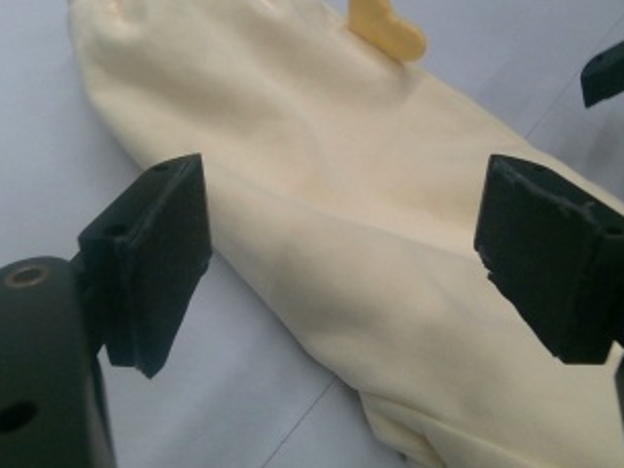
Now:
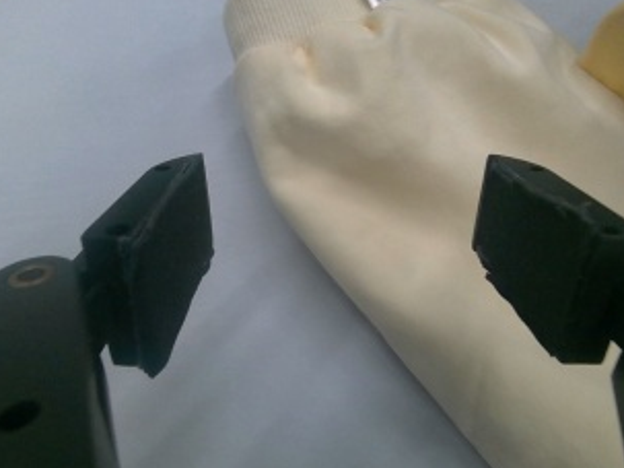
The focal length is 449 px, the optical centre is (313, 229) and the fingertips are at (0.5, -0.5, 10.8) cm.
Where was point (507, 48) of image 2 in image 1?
[269, 1]
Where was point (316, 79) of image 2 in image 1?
[121, 19]
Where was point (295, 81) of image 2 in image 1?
[105, 18]
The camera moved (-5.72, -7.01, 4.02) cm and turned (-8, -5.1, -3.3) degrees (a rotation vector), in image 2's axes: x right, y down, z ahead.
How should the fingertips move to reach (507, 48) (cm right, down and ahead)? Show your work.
In image 1: (269, 1)
Lens distortion: small
Corrected for the turn = (269, 1) rotated by (8, 5.1, 3.3) degrees = (323, -85)
Parallax in x = 323 - 507 = -184 px
Pixels from centre = 323 - 313 = 10 px
Depth = (focal length × move right - pixels from centre × move ahead) / parallax = (449 × (-5.72) - 10 × 4.02) / (-184) = (-2568.28 - 40.2) / (-184) = -2608.48 / (-184) = 14.2 cm
Right of the camera = (x - centre x) × depth / focal length = (507 - 313) × 14.2 / 449 = 6.1 cm
Down from the camera = (y - centre y) × depth / focal length = (48 - 229) × 14.2 / 449 = -5.7 cm
From the fingertips = (right, down, depth) - fingertips = (6.1, -5.7, 14.2) - (0.5, -0.5, 10.8) = (5.6, -5.2, 3.4) cm
Would closing now pinch that exact spot? no
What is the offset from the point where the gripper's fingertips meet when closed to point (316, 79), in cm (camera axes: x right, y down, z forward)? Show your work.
In image 1: (121, 19)
Lens distortion: small
Corrected for the turn = (121, 19) rotated by (8, 5.1, 3.3) degrees = (168, -65)
Parallax in x = 168 - 316 = -148 px
Pixels from centre = 168 - 313 = -145 px
Depth = (focal length × move right - pixels from centre × move ahead) / parallax = (449 × (-5.72) - (-145) × 4.02) / (-148) = (-2568.28 - (-582.9)) / (-148) = -1985.38 / (-148) = 13.4 cm
Right of the camera = (x - centre x) × depth / focal length = (316 - 313) × 13.4 / 449 = 0.1 cm
Down from the camera = (y - centre y) × depth / focal length = (79 - 229) × 13.4 / 449 = -4.5 cm
From the fingertips = (right, down, depth) - fingertips = (0.1, -4.5, 13.4) - (0.5, -0.5, 10.8) = (-0.4, -4.0, 2.6) cm
Would closing now pinch that exact spot? no
